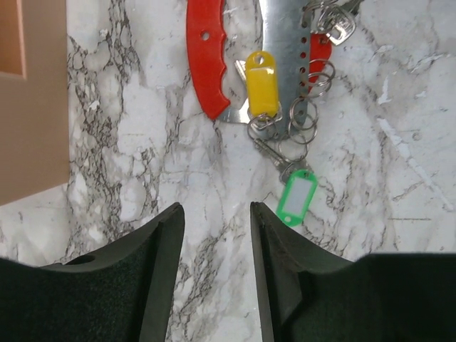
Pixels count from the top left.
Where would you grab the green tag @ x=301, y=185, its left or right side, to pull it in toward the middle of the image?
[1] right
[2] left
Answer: 2
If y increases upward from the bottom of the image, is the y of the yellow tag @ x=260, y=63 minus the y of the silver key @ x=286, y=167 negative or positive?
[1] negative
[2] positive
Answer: 2
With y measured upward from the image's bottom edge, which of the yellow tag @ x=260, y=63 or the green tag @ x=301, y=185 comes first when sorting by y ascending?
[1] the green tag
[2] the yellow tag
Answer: 1
